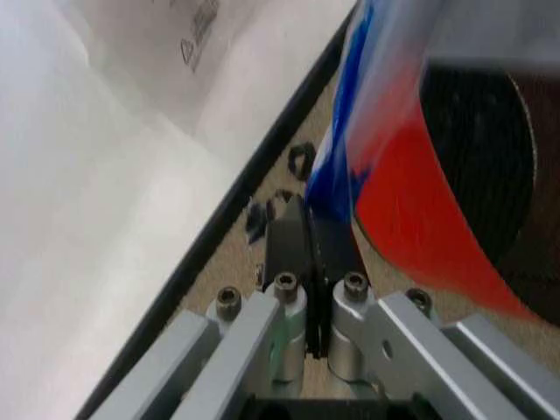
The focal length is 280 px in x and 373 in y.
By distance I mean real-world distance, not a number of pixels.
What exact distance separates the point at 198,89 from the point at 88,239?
7.00 inches

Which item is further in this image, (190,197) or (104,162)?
(190,197)

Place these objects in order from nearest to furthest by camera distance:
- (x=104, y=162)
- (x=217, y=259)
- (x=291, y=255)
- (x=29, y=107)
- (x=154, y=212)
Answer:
1. (x=291, y=255)
2. (x=29, y=107)
3. (x=104, y=162)
4. (x=154, y=212)
5. (x=217, y=259)

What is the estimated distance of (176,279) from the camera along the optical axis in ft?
1.490

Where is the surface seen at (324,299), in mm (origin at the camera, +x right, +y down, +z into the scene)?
(16, 22, 98)

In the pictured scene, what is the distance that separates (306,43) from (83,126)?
30.4 cm

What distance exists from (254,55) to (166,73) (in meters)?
0.133

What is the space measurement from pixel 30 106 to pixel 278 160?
1.110 feet

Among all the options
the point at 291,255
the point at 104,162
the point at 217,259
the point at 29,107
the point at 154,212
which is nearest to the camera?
the point at 291,255

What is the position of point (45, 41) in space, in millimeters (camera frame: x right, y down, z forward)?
(-184, -101, 219)

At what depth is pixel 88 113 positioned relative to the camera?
263mm

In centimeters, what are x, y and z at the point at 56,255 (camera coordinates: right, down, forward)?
(-23.9, 3.4, 30.1)

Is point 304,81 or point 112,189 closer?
point 112,189

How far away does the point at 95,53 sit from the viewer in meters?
0.216

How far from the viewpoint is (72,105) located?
0.823 ft

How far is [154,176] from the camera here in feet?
1.121

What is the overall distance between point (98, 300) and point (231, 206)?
0.688ft

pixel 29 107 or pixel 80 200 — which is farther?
pixel 80 200

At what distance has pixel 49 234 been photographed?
11.26 inches

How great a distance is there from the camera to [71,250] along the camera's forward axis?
1.016 ft

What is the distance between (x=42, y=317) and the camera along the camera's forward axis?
321 mm

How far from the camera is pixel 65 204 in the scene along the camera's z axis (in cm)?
28.4

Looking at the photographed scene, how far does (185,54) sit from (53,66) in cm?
10.9
